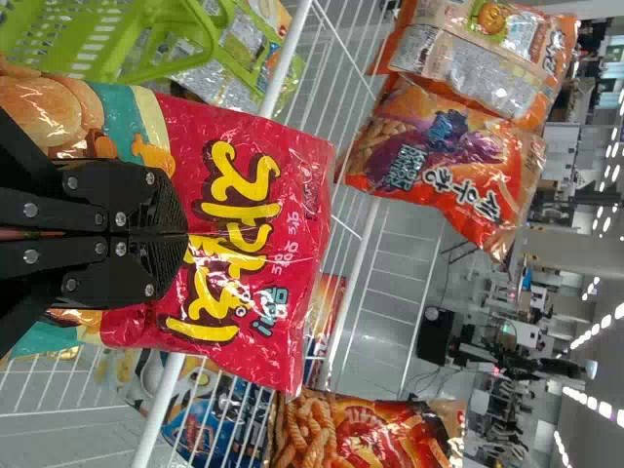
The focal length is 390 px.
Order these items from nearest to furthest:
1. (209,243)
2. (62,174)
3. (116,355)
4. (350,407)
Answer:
(62,174) → (209,243) → (350,407) → (116,355)

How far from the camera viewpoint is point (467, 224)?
1.334ft

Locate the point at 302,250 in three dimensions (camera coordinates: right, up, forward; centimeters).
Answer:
(-0.7, -0.9, 19.5)

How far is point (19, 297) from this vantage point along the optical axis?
103mm

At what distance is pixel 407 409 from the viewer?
0.40 metres

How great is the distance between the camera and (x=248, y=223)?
185 mm

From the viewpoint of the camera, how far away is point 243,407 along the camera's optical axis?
0.46 metres

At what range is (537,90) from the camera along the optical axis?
452mm

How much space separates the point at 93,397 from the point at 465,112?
59.5cm

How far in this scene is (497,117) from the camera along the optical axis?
1.484ft

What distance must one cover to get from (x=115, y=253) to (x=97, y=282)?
10mm

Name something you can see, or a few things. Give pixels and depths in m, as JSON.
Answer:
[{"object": "Jagalchi bag", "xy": [244, 244], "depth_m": 0.184}]

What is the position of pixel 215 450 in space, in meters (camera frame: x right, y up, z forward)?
(-0.119, -0.261, 0.452)

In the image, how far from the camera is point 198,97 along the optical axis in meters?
0.50

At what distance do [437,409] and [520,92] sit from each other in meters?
0.37

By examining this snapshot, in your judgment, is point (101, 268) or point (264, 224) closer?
point (101, 268)

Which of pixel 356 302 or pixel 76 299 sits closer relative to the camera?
pixel 76 299

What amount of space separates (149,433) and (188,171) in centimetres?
20.7
